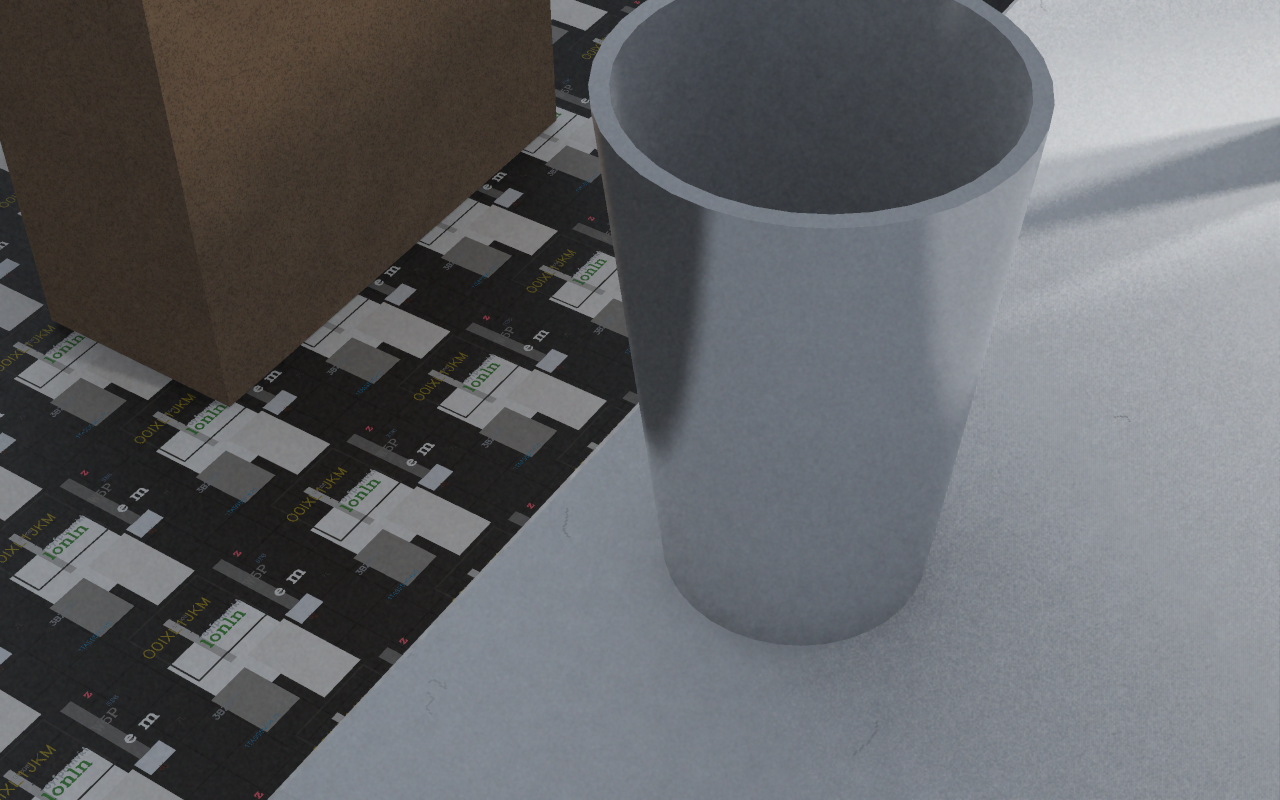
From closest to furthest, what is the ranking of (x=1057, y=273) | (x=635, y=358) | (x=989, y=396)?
(x=635, y=358) → (x=989, y=396) → (x=1057, y=273)

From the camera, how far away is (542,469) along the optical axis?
1.68m

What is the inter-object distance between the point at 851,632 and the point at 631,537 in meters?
0.04

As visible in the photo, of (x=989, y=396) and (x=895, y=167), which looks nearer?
(x=895, y=167)

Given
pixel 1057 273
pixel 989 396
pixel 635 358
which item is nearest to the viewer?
pixel 635 358

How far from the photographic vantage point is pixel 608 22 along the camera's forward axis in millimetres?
2164

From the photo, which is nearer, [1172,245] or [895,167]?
[895,167]

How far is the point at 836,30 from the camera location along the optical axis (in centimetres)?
31.7

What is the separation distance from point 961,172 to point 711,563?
75 mm

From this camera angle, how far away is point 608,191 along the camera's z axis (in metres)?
0.29

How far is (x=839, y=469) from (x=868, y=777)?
52mm

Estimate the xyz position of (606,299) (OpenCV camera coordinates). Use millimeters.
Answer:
(-30, -91, 1836)

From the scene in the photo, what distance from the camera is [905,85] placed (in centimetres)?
31.8

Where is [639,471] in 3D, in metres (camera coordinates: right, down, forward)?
(0.000, 0.013, 0.371)

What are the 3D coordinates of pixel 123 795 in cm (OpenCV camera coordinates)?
(-37.1, 28.4, 145.0)

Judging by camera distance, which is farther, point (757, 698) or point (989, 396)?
point (989, 396)

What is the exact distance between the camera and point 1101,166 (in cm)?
43.5

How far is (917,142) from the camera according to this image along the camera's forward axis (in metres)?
0.32

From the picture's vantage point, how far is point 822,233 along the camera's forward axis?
0.874 ft

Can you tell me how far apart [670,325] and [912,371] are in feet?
0.12

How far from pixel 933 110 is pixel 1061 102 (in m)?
0.14

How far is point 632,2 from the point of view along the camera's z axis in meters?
2.19

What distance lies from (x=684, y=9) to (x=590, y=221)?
1.61m
